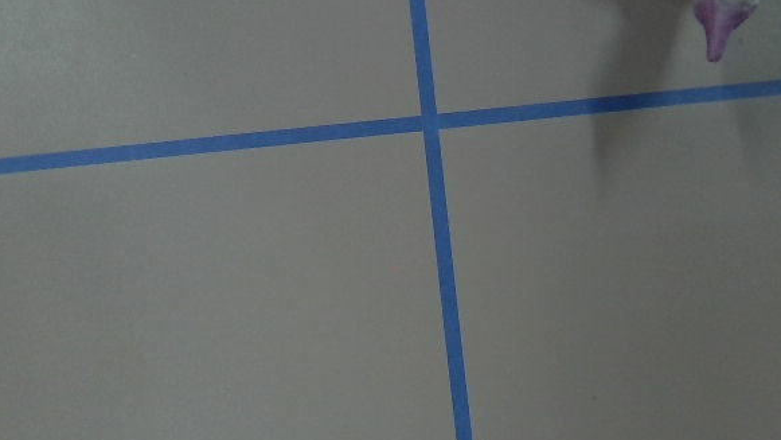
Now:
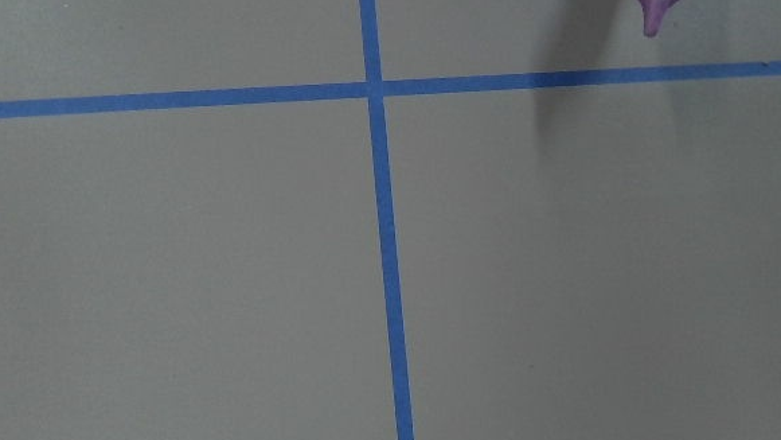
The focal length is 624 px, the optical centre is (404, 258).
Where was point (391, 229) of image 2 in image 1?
[449, 261]
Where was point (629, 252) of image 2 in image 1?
[696, 279]
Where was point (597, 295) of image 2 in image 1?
[662, 324]
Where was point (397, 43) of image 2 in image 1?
[451, 75]
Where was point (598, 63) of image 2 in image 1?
[659, 85]
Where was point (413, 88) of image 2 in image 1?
[468, 119]
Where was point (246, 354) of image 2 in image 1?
[310, 387]
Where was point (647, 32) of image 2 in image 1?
[710, 58]
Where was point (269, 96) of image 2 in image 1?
[327, 134]
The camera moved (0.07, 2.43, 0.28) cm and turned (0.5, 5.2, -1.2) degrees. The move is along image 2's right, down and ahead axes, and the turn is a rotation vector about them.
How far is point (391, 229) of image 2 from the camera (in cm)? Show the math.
Match in image 1: (449, 261)
Lens distortion: small
With the camera's turn undone = (449, 261) rotated by (-0.5, -5.2, 1.2) degrees = (392, 267)
Parallax in y = 267 − 229 = 38 px
Pixels from centre = 267 − 258 = 9 px
Depth = (focal length × move down − pixels from centre × move ahead) ÷ parallax = (624 × 2.43 − 9 × 0.28) ÷ 38 = (1516.32 − 2.52) ÷ 38 = 1513.8 ÷ 38 = 39.8 cm
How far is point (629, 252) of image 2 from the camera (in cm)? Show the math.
Match in image 1: (696, 279)
Lens distortion: small
With the camera's turn undone = (696, 279) rotated by (-0.5, -5.2, 1.2) degrees = (629, 289)
Parallax in y = 289 − 252 = 37 px
Pixels from centre = 289 − 258 = 31 px
Depth = (focal length × move down − pixels from centre × move ahead) ÷ parallax = (624 × 2.43 − 31 × 0.28) ÷ 37 = (1516.32 − 8.68) ÷ 37 = 1507.64 ÷ 37 = 40.7 cm
